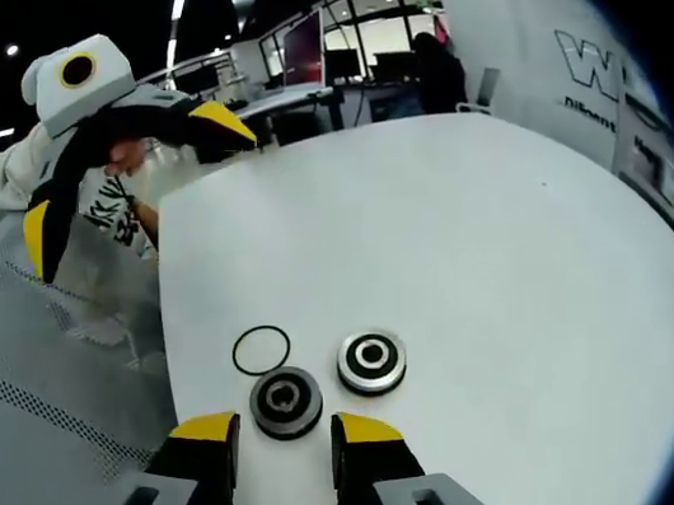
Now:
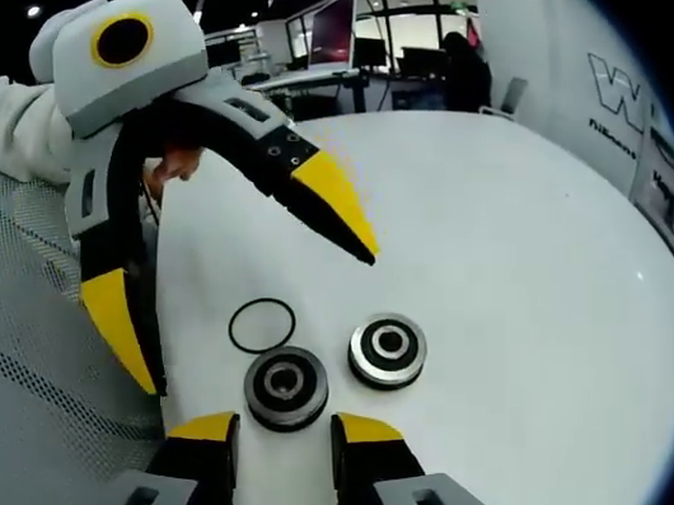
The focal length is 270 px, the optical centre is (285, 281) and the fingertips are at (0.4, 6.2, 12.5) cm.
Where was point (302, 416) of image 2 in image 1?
[301, 424]
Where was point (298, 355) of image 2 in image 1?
[293, 373]
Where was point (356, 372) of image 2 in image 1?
[345, 382]
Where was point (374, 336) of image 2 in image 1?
[357, 350]
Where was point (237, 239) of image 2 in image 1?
[230, 270]
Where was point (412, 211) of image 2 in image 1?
[390, 225]
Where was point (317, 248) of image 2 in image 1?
[300, 268]
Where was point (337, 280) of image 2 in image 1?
[320, 298]
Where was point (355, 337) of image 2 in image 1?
[341, 353]
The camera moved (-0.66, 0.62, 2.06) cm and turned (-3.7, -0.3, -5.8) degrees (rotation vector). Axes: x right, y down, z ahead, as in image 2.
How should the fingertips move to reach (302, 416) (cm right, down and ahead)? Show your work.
In image 1: (301, 424)
Lens distortion: too large to triangulate
Estimated depth ≈ 11.5 cm
Right of the camera ≈ 0.8 cm
Down from the camera ≈ 6.3 cm
From the fingertips = (right, down, depth) - fingertips = (0.8, 6.3, 11.5) - (0.4, 6.2, 12.5) = (0.4, 0.1, -1.0) cm
If I closed now, would that point be between the fingertips? yes
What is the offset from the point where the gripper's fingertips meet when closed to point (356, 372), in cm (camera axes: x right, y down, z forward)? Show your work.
In image 1: (345, 382)
Lens distortion: small
Without the rotation = (345, 382) rotated by (3.7, 0.3, 5.8) degrees = (336, 368)
Shift in x = 336 - 356 = -20 px
Pixels from centre = 336 - 285 = 51 px
Depth = (focal length · move right - pixels from centre · move ahead) / shift = (270 · (-0.66) - 51 · 2.06) / (-20) = (-178.2 - 105.06) / (-20) = -283.26 / (-20) = 14.2 cm
Right of the camera ≈ 4.0 cm
Down from the camera ≈ 5.1 cm
From the fingertips = (right, down, depth) - fingertips = (4.0, 5.1, 14.2) - (0.4, 6.2, 12.5) = (3.6, -1.1, 1.7) cm
If I closed now, would that point be between the fingertips? no
